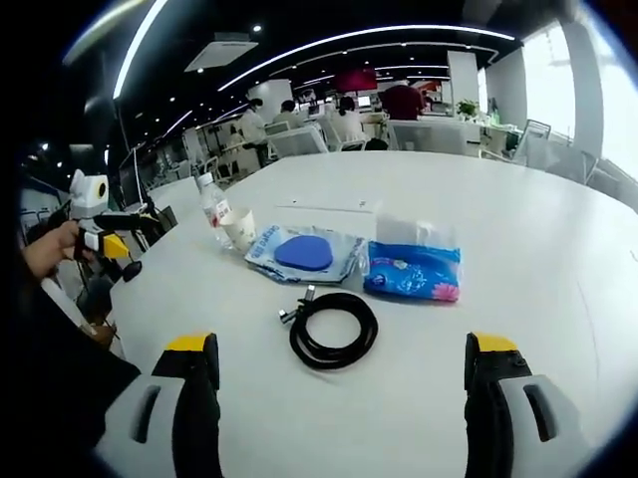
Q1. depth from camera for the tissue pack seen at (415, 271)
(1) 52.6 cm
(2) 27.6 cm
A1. 2

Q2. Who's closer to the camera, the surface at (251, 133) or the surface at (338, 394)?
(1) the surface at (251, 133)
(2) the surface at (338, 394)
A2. 2

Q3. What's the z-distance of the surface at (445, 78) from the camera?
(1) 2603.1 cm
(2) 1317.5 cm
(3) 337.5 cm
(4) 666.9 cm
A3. 3

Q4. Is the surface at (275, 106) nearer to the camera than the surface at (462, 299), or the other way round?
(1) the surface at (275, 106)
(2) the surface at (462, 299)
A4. 2

